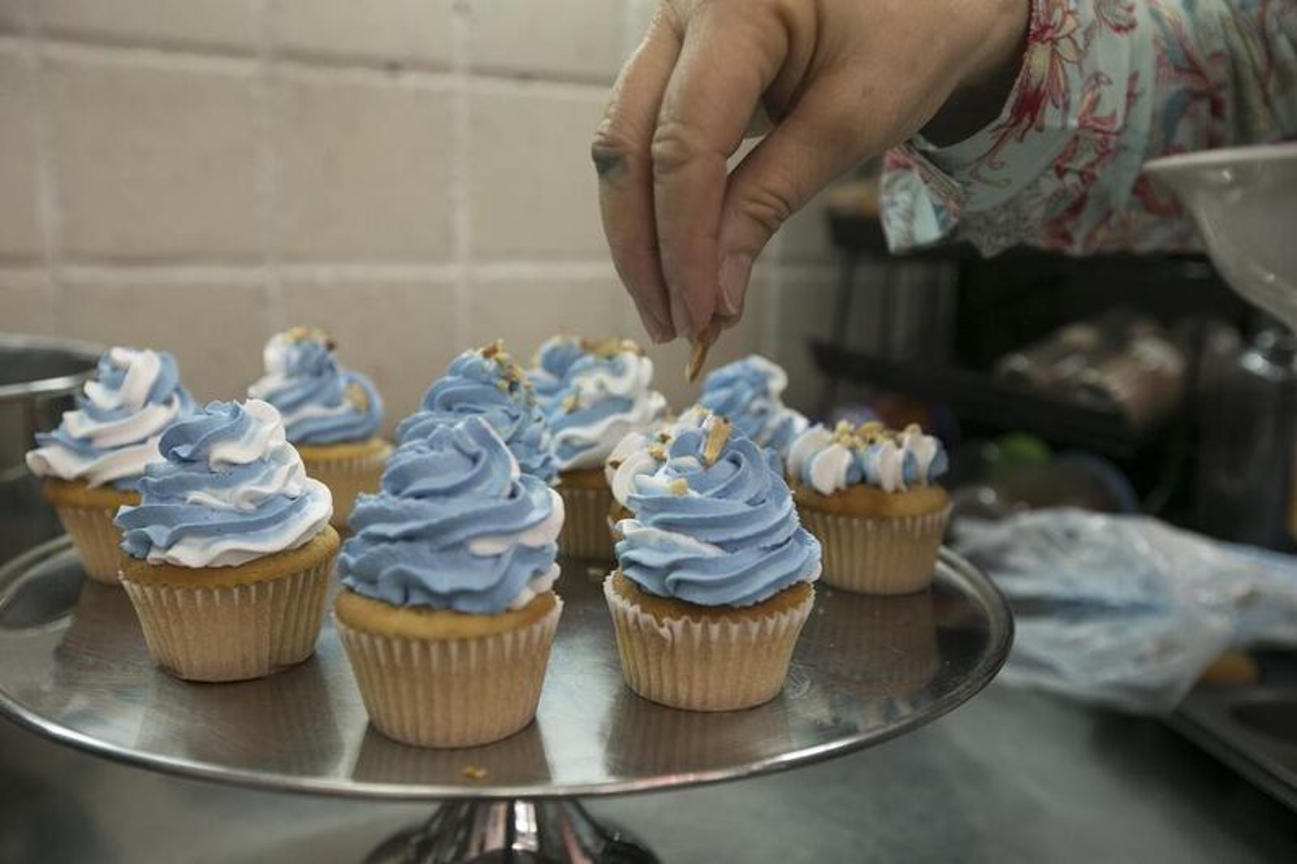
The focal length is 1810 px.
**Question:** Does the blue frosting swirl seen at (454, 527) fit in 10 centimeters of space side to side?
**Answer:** Yep

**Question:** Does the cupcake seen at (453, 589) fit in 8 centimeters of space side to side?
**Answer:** Yep

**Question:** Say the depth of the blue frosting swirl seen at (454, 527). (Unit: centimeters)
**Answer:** Around 49.7 centimeters

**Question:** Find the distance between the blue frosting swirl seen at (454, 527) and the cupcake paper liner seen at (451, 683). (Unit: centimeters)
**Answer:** Around 4.3 centimeters

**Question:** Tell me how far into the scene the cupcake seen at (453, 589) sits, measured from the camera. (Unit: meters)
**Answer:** Around 0.493 meters

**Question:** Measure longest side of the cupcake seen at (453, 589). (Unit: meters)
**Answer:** Around 0.091 meters

